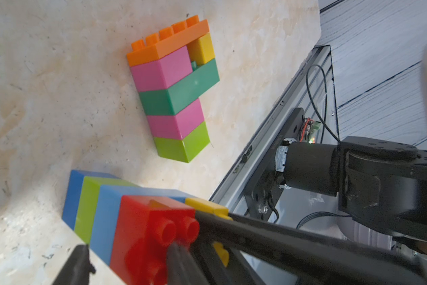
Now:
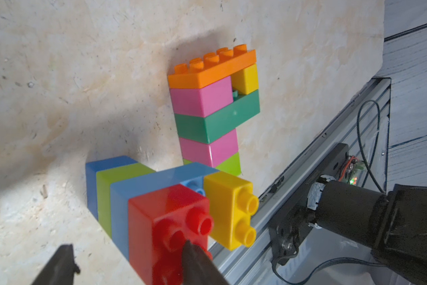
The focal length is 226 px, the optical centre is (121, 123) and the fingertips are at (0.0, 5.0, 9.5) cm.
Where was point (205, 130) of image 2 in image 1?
[170, 101]
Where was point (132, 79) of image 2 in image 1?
[89, 59]
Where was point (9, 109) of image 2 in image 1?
out of view
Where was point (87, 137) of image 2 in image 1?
[48, 124]
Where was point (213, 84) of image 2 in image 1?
[171, 54]
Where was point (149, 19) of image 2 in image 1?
out of view
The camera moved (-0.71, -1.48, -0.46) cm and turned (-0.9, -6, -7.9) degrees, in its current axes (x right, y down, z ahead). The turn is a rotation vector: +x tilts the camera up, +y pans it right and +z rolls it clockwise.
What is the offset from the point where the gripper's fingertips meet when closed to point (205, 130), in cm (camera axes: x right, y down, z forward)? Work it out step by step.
Match in image 1: (170, 101)
Lens distortion: small, but non-square pixels can throw off triangulation
Estimated depth ≈ 15.3 cm
Right of the camera = (x - centre x) × depth / focal length = (205 - 121) × 15.3 / 226 = 5.7 cm
Down from the camera = (y - centre y) × depth / focal length = (130 - 123) × 15.3 / 226 = 0.5 cm
Offset = (right, down, depth) - fingertips = (5.7, 0.5, 15.3) - (0.0, 5.0, 9.5) = (5.7, -4.5, 5.8) cm
Between the fingers? no
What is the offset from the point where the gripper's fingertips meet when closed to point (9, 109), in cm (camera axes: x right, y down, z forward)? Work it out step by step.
Match in image 1: out of view, so can't triangulate
Estimated depth ≈ 12.1 cm
Right of the camera = (x - centre x) × depth / focal length = (9 - 121) × 12.1 / 226 = -6.0 cm
Down from the camera = (y - centre y) × depth / focal length = (109 - 123) × 12.1 / 226 = -0.7 cm
Offset = (right, down, depth) - fingertips = (-6.0, -0.7, 12.1) - (0.0, 5.0, 9.5) = (-6.0, -5.7, 2.6) cm
Between the fingers? no
